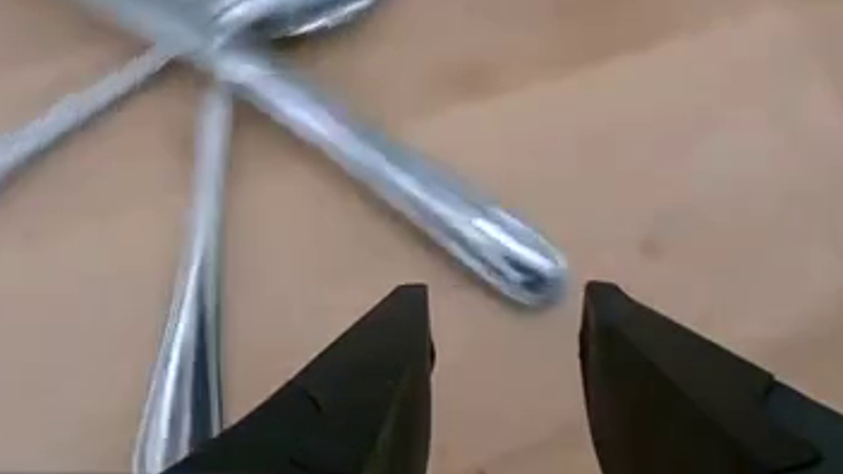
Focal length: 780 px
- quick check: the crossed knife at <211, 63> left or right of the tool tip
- Left
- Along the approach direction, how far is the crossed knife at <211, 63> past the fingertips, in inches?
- 4.2 in
